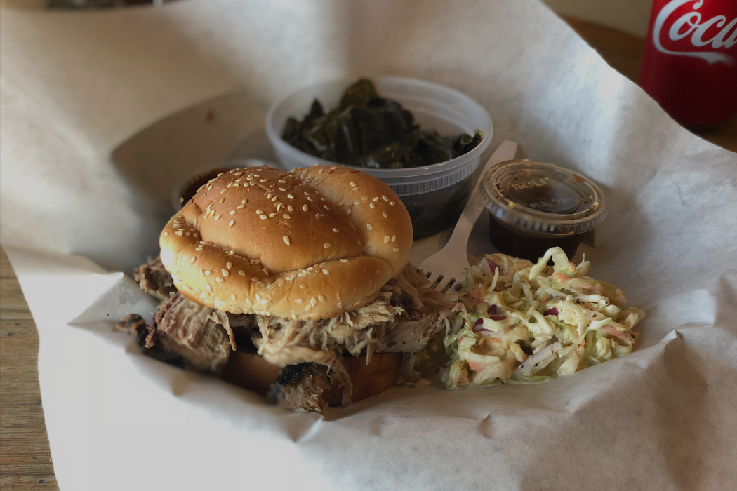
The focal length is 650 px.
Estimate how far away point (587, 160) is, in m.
0.339
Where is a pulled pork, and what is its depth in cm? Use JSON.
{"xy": [295, 338], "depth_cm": 24.4}
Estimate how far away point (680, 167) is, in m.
0.305
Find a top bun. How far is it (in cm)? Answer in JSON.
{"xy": [288, 240], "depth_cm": 24.9}
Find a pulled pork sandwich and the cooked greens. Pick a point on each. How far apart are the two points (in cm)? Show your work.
Pulled pork sandwich: pixel (293, 287), depth: about 24.1 cm
Cooked greens: pixel (373, 133), depth: about 37.8 cm
Difference in the image plane: about 8.6 cm
Depth difference = 37.8 - 24.1 = 13.7 cm
Total distance = sqrt(difference in the image plane^2 + depth difference^2) = sqrt(8.6^2 + 13.7^2) = 16.2 cm
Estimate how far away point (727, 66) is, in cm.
34.0
